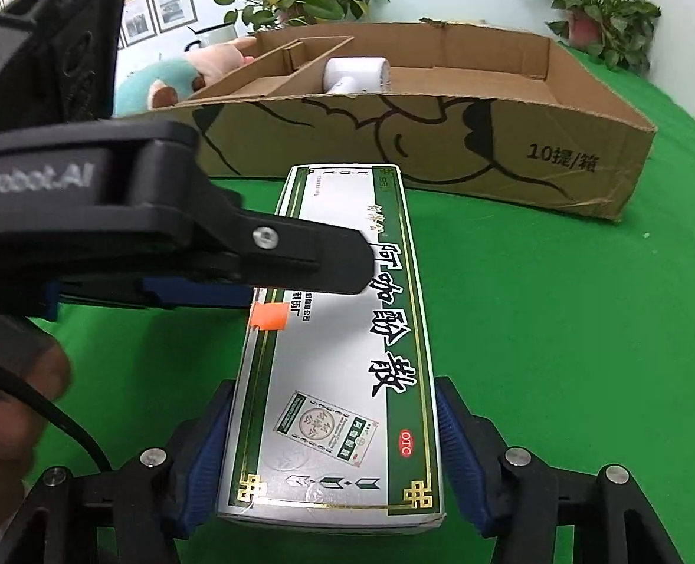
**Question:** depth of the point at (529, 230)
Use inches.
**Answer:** 7.8 in

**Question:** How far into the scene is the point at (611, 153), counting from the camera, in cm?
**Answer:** 16.1 cm

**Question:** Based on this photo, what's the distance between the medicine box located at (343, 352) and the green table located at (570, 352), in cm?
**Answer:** 10.8 cm

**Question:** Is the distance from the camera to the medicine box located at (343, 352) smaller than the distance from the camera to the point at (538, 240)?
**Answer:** yes

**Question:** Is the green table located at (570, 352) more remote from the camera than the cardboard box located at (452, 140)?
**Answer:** no

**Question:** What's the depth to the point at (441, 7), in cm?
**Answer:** 88.1 cm

